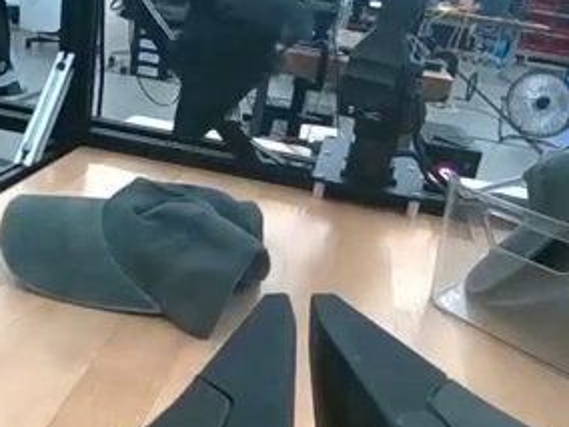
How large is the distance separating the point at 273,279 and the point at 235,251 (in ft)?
0.38

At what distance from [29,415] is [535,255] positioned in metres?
0.38

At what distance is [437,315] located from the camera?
0.56 meters

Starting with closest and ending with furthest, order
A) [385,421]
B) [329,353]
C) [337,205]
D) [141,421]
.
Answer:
[385,421]
[329,353]
[141,421]
[337,205]

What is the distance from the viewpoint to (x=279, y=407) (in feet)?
0.22

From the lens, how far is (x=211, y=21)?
450 mm

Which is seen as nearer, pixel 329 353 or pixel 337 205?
pixel 329 353

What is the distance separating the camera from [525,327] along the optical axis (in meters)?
0.54

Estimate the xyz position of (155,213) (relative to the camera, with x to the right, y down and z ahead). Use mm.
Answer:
(-95, 0, 469)

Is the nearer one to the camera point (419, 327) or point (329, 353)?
point (329, 353)

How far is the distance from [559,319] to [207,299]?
28.7 cm

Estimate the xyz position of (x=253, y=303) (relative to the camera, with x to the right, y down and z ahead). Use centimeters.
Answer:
(-2.6, 7.1, 51.4)

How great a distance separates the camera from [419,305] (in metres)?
0.58

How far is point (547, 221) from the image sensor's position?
1.563 ft

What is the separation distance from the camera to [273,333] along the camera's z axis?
8.7cm

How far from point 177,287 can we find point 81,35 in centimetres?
47.7

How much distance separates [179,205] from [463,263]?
9.44 inches

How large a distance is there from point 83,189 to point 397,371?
2.194 ft

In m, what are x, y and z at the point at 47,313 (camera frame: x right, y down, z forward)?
(-0.169, 0.071, 0.448)

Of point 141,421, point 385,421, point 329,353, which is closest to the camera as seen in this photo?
point 385,421

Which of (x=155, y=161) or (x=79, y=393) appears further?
(x=155, y=161)

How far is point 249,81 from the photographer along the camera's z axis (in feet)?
1.51

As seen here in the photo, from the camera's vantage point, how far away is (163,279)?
0.45 meters
